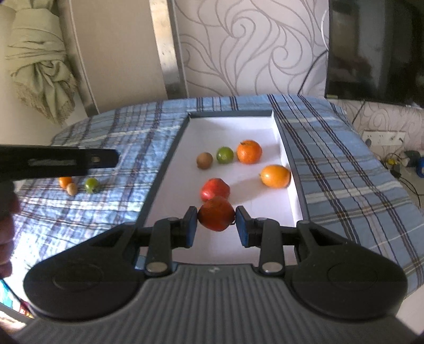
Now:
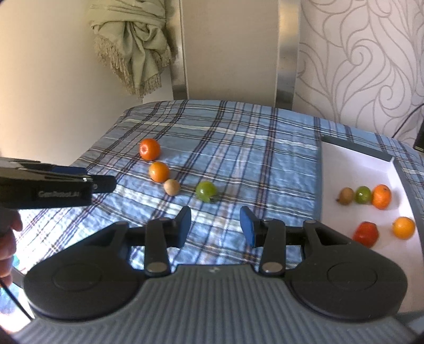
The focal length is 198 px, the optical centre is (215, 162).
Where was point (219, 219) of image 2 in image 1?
[100, 203]
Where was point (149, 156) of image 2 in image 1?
hidden
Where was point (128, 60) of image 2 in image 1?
[41, 96]
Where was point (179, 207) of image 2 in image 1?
[77, 202]
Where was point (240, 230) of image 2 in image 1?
[112, 208]
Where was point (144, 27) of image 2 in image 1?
[49, 64]
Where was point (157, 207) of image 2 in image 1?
[64, 206]
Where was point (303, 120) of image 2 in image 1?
[186, 104]
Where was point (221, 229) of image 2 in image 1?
[100, 210]
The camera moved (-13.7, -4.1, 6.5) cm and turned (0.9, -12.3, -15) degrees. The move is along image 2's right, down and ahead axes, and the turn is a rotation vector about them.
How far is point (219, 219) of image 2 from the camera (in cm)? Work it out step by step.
In image 1: (100, 203)
Lens distortion: too large to triangulate
Depth by eye ≈ 23.6 cm
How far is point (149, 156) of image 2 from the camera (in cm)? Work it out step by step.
In image 1: hidden, so can't triangulate
Depth by eye ≈ 32.7 cm
